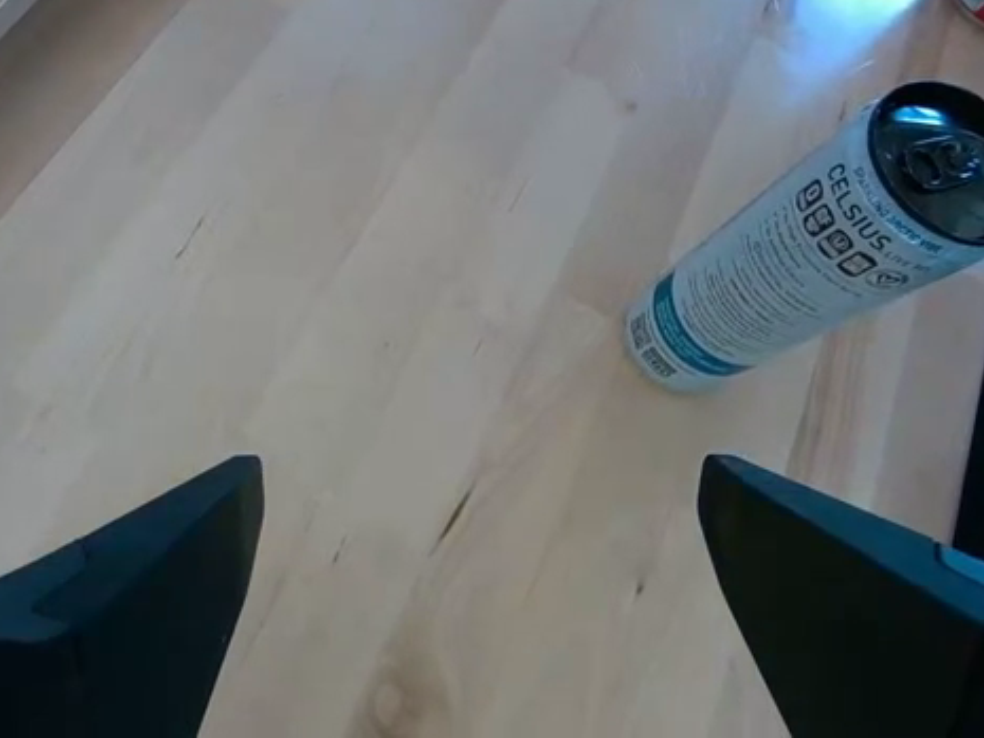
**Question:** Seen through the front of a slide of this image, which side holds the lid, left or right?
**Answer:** right

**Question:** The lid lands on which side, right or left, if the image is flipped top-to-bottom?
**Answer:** right

